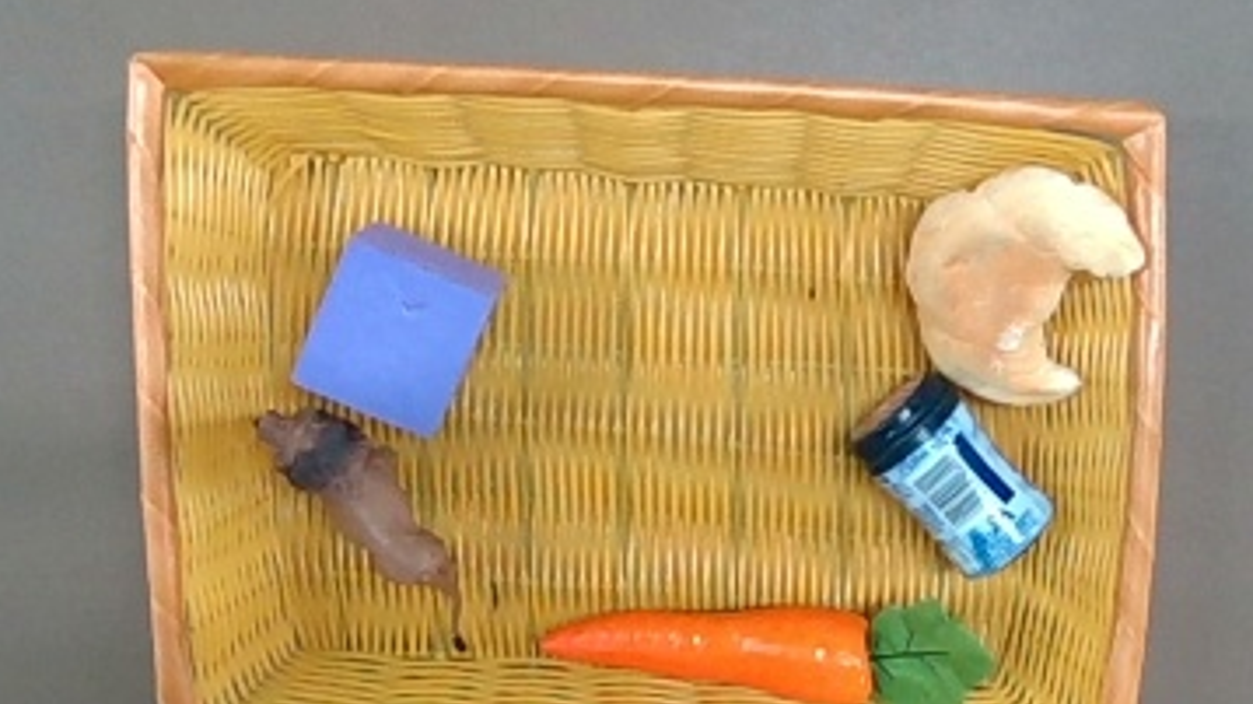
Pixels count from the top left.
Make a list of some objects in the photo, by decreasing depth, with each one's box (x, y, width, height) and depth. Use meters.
- blue jar: [850, 371, 204, 207], 0.537 m
- croissant: [906, 168, 238, 238], 0.521 m
- blue block: [294, 224, 210, 214], 0.511 m

